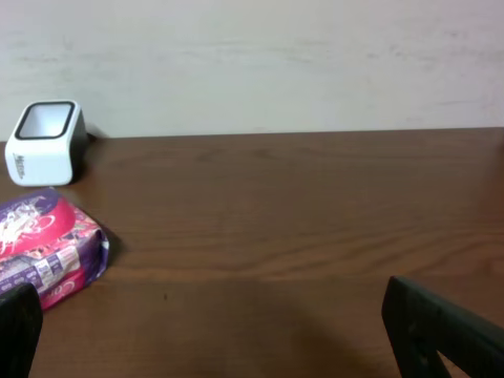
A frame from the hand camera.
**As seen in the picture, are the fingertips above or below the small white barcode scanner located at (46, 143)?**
The fingertips appear below the small white barcode scanner located at (46, 143) in the picture.

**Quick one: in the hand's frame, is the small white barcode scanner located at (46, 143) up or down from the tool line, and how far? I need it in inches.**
The TCP, moving up or down in the gripper's own frame to center on the small white barcode scanner located at (46, 143), needs to go 2.4in down.

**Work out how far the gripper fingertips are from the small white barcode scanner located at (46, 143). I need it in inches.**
The fingertips are 16.4in from the small white barcode scanner located at (46, 143).

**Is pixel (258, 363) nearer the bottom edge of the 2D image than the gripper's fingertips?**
Yep.

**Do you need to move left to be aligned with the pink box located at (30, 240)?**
yep

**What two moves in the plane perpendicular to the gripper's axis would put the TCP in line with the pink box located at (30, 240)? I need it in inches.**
To line the gripper up with the pink box located at (30, 240) in its own frame, it should move 5.9in left and 3.5in down.

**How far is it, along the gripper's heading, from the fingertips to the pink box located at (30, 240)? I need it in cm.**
17.0cm or so.

